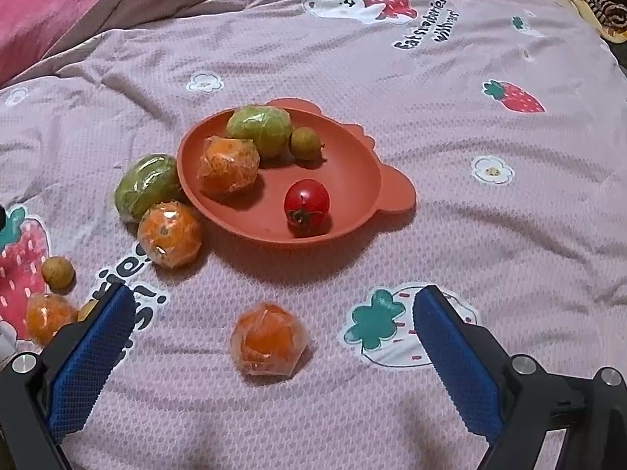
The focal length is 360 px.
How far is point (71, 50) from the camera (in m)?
0.39
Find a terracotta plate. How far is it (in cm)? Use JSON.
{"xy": [351, 180], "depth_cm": 24.8}
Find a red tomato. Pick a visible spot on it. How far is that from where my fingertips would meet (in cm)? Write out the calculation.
Where the fingertips would meet: at (276, 290), depth ~ 12.9 cm
Red tomato: at (307, 202), depth ~ 21.1 cm
Ahead = object depth - fingertip depth = 21.1 - 12.9 = 8.2 cm
Right of the fingertips ~ 1.9 cm
Down from the fingertips ~ -3.0 cm
Straight-line distance = sqrt(ahead**2 + right**2 + down**2) = sqrt(8.2**2 + 1.9**2 + (-3.0)**2) = 8.9 cm
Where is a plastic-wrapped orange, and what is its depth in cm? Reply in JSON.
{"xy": [269, 339], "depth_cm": 15.9}
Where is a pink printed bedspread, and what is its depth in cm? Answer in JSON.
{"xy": [453, 87], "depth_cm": 32.2}
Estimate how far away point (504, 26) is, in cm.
45.0
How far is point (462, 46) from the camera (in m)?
0.39
